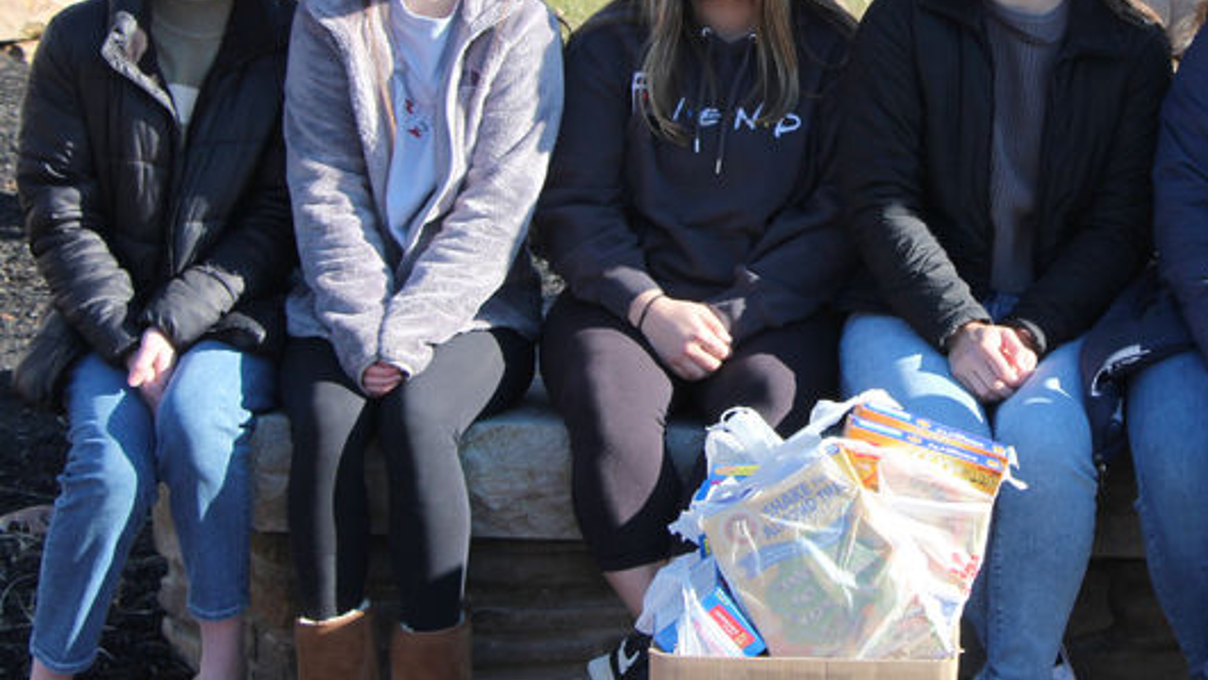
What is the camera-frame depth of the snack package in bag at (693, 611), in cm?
256.8
